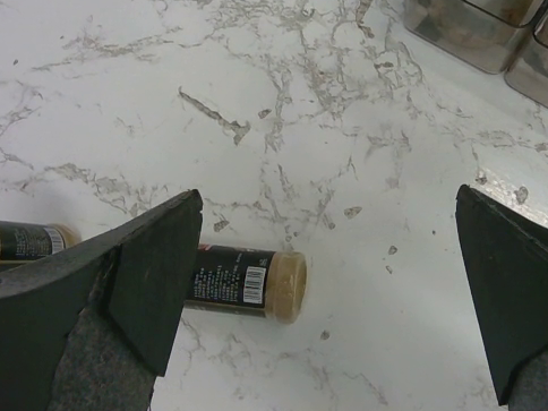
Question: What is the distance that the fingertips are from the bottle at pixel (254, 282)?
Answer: 11.2 cm

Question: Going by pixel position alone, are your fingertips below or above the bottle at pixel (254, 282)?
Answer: above

